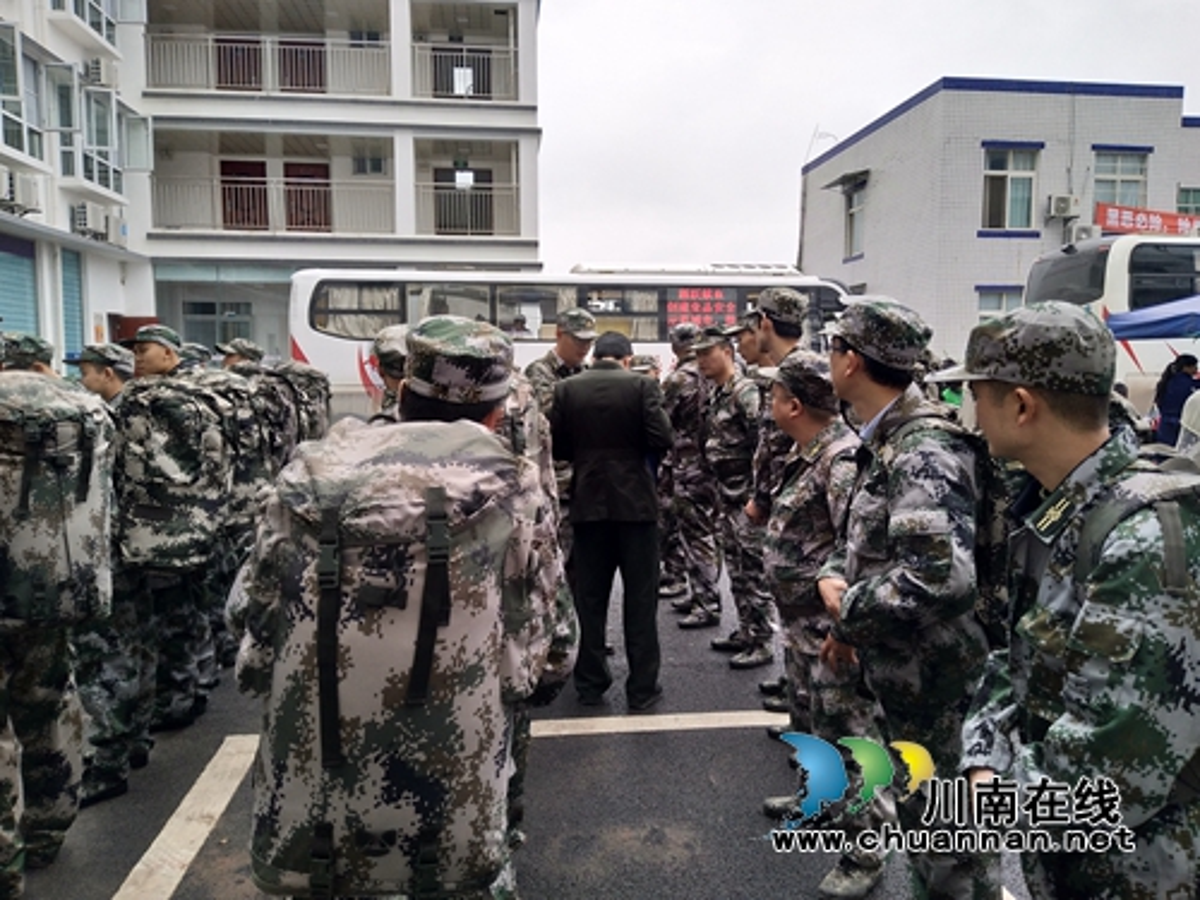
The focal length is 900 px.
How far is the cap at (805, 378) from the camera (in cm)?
315.0
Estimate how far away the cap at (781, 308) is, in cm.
385.0
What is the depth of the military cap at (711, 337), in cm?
460.0
